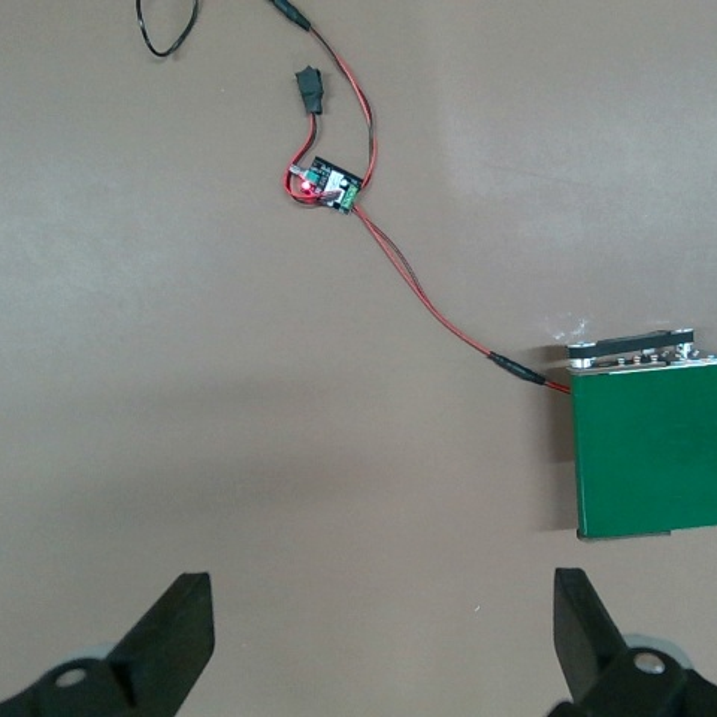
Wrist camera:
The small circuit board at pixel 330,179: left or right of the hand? left
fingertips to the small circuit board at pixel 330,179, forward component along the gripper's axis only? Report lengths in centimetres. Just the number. 38.0
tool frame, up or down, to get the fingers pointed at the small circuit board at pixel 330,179 up
